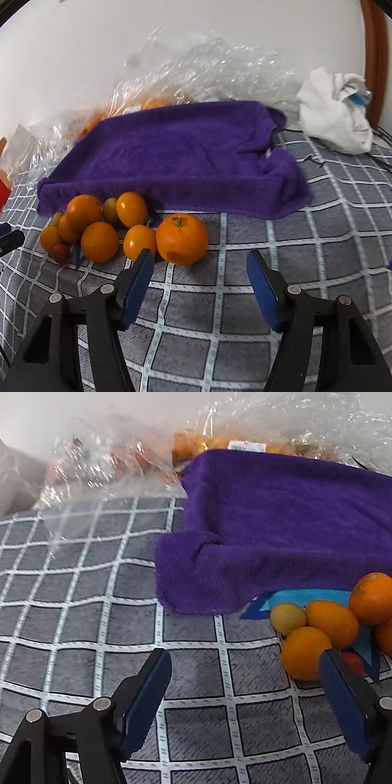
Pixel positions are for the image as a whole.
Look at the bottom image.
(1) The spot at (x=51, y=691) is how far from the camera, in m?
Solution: 0.15m.
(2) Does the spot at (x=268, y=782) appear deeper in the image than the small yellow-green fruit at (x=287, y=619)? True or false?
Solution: False.
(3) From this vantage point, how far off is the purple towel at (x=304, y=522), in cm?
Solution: 25cm.
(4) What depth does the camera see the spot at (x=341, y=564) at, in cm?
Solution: 17cm.
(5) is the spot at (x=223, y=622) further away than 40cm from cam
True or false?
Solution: False.
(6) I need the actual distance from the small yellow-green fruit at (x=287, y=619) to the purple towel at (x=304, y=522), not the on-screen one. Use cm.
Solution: 14cm.
